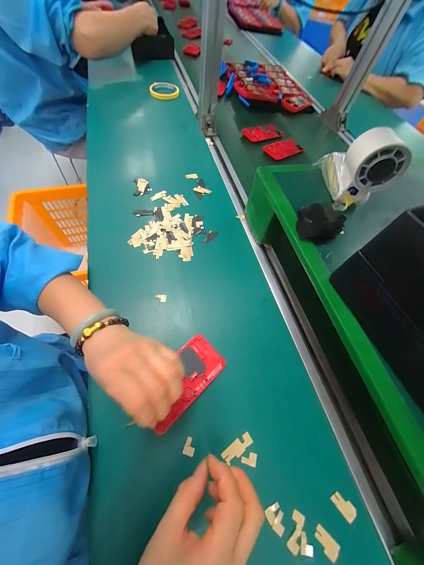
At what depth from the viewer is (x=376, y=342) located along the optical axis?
0.795 ft

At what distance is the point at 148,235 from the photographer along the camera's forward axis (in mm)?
396

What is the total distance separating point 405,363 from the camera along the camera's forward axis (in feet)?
0.730

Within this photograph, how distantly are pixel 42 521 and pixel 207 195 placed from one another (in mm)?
508

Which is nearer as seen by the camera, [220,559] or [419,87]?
[220,559]

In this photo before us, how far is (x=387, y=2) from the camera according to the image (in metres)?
0.478

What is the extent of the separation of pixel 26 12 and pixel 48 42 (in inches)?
2.23

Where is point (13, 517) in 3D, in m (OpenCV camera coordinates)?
(-0.151, 0.179, 0.158)

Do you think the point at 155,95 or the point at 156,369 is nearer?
the point at 156,369

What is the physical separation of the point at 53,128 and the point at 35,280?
0.887m

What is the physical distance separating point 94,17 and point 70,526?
1107 mm

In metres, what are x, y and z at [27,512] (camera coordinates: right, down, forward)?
(-0.145, 0.180, 0.163)

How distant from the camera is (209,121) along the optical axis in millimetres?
559

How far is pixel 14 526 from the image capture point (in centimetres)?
15.7

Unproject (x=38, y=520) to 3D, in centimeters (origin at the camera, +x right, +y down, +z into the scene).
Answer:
(-13.9, 19.1, 16.6)

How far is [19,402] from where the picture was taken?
199 mm

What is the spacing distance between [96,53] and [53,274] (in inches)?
31.40

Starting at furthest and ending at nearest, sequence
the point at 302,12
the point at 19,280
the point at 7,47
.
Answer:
the point at 302,12
the point at 7,47
the point at 19,280

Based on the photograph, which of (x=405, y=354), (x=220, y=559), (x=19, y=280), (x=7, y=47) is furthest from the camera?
(x=7, y=47)

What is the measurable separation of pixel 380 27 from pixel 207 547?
0.973m

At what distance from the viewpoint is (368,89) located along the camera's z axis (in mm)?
803

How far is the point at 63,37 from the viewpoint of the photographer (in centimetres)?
57.8

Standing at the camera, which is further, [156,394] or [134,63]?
[134,63]
